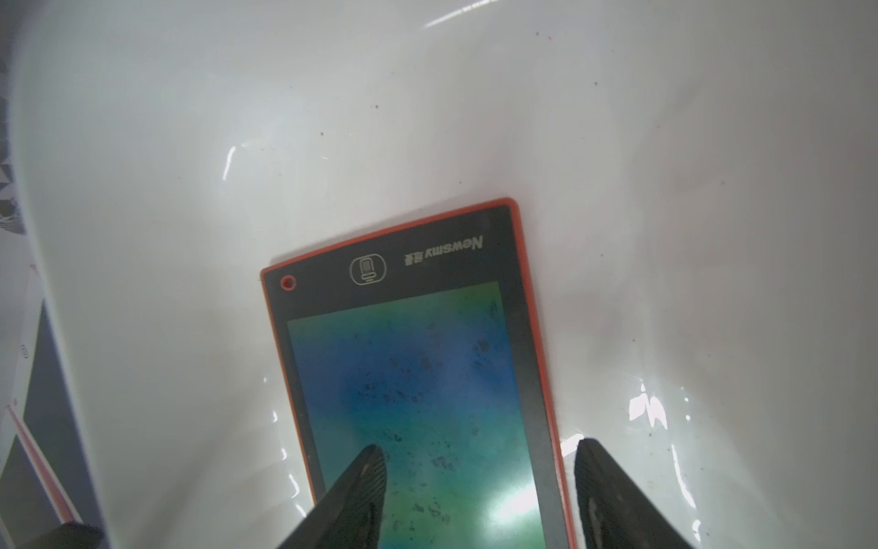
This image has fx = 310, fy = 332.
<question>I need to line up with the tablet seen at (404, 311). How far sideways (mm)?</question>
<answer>20 millimetres to the left.</answer>
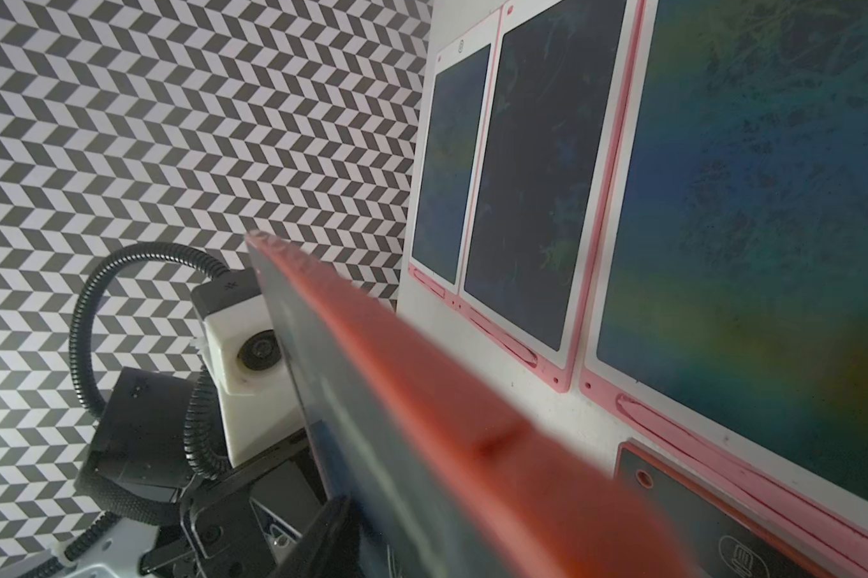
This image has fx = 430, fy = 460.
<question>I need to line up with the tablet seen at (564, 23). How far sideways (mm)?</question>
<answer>95 millimetres to the right.</answer>
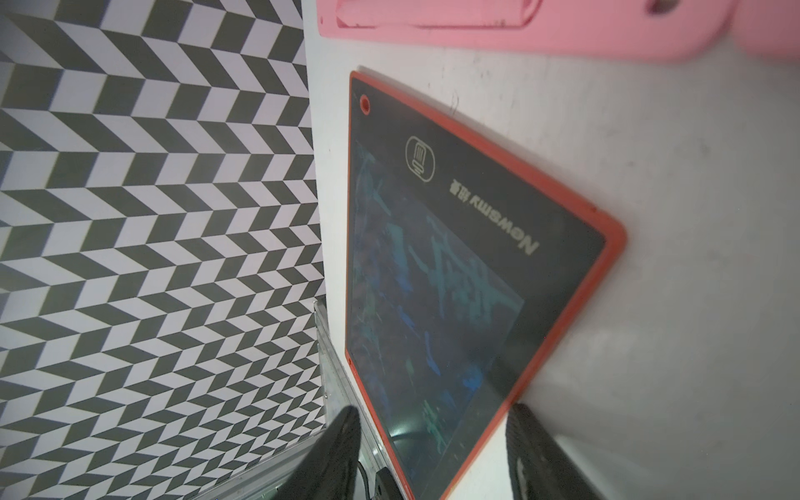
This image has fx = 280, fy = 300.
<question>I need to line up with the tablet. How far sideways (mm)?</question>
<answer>22 millimetres to the right.</answer>
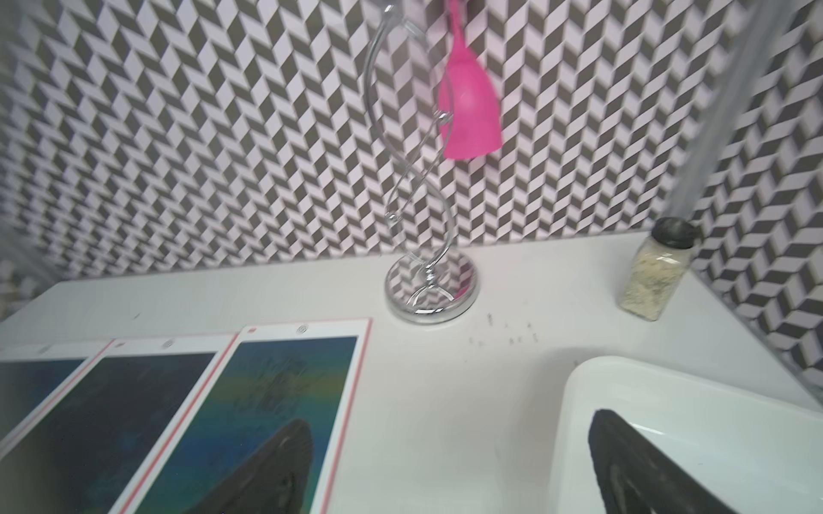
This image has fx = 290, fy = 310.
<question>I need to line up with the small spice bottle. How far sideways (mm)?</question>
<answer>273 millimetres to the right.</answer>
